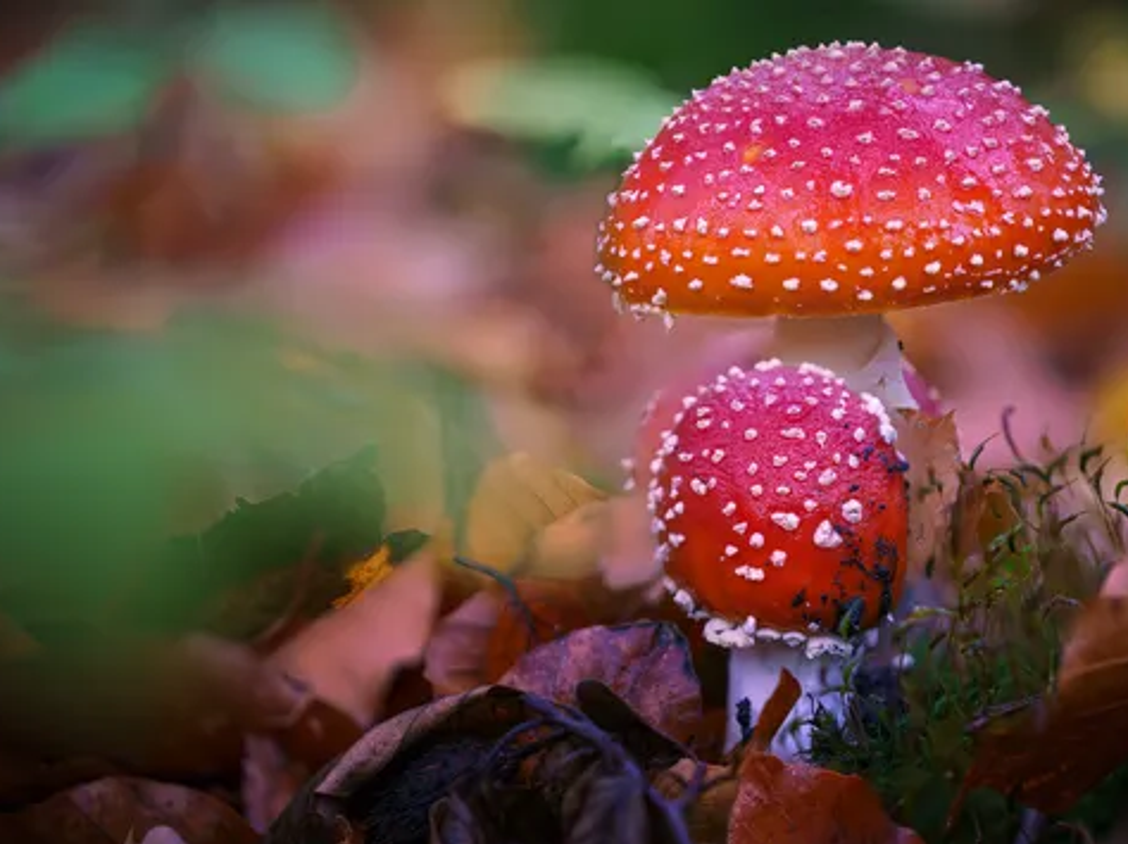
The estimated length of the speckled mushroom cap located at (x=846, y=191) is 96 millimeters.
Measured from the camera, the speckled mushroom cap located at (x=846, y=191) is 395 millimeters away.
